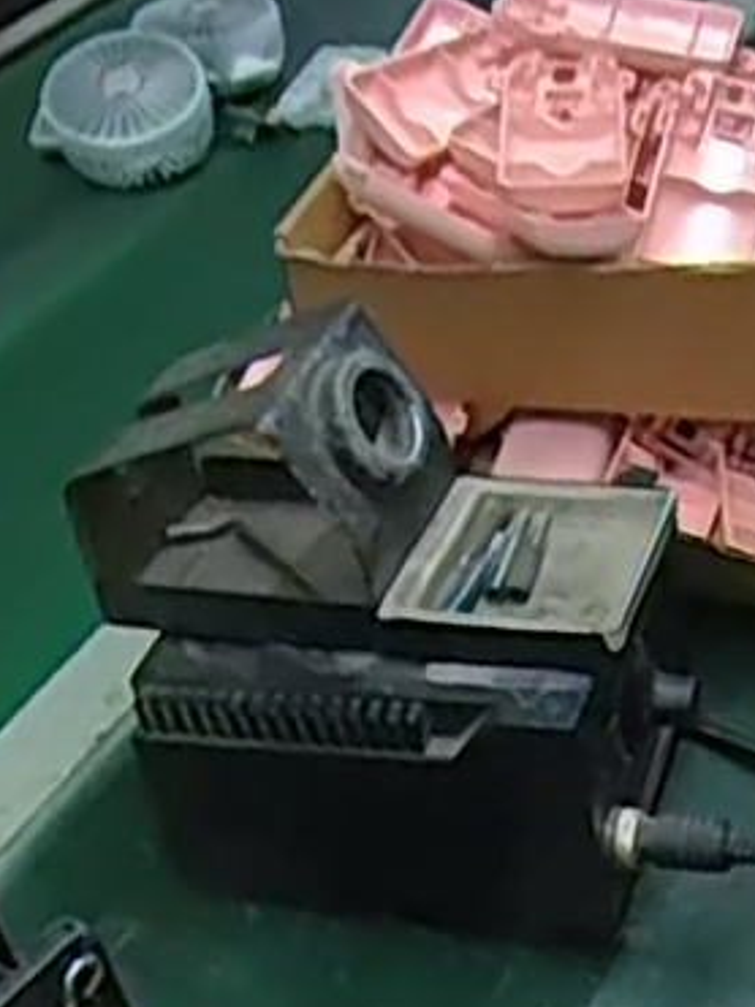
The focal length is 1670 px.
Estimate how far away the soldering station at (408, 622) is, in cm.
50.6
